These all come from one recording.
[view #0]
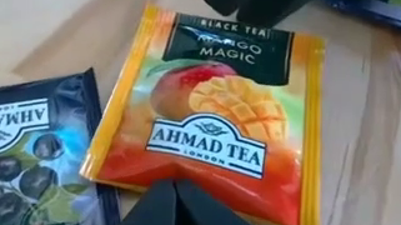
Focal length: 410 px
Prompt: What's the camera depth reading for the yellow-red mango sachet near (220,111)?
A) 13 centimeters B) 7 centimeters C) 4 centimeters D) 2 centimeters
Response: A

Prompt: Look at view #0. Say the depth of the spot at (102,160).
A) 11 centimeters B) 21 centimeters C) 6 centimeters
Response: A

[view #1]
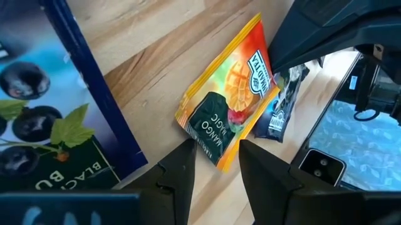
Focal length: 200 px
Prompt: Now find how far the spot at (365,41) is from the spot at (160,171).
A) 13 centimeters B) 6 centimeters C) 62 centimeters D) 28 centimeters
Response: A

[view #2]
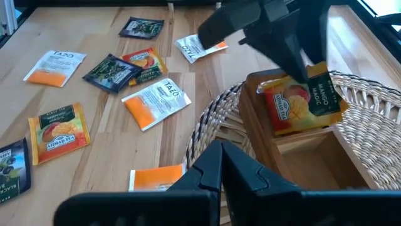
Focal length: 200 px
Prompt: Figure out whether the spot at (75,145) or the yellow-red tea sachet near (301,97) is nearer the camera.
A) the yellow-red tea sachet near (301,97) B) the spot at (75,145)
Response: A

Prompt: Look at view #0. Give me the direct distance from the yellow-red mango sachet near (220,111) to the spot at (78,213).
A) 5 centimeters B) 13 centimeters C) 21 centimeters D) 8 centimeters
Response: A

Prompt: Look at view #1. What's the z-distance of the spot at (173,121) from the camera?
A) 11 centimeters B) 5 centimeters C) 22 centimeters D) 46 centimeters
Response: A

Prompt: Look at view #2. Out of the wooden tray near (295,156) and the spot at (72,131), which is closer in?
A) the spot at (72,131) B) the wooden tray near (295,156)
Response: B

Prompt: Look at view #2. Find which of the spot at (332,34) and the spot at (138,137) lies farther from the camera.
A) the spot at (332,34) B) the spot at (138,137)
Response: A

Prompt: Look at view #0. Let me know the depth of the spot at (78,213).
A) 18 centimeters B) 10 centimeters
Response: B

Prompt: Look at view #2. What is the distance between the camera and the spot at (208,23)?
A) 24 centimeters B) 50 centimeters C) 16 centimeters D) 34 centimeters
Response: C

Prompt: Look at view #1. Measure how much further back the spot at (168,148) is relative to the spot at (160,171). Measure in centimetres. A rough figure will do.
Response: 4 centimeters.

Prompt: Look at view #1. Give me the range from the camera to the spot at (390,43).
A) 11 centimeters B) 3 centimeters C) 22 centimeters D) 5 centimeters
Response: A

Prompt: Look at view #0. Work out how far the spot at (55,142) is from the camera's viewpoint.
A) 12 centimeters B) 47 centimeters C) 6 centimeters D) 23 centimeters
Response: A

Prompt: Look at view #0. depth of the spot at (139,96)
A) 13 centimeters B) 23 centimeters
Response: A

